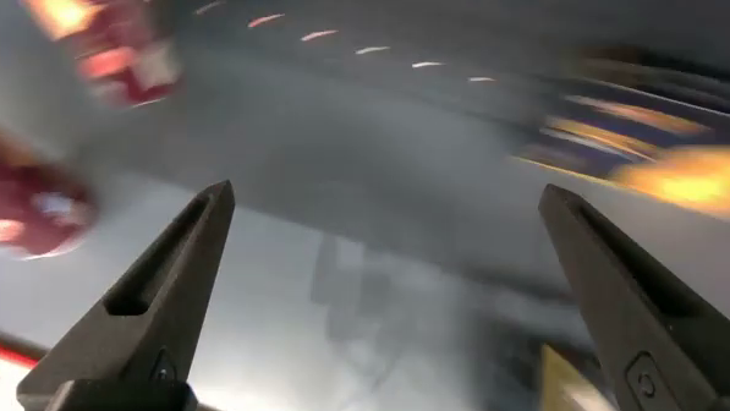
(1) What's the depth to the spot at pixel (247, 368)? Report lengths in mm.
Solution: around 276 millimeters
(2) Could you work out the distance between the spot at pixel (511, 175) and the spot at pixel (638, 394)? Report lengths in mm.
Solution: around 305 millimeters
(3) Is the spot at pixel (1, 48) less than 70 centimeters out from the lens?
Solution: yep
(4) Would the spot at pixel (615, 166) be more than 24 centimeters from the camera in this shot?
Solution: yep
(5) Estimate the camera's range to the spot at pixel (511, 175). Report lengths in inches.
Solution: around 14.4 inches
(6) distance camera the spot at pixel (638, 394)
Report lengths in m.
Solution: around 0.080 meters
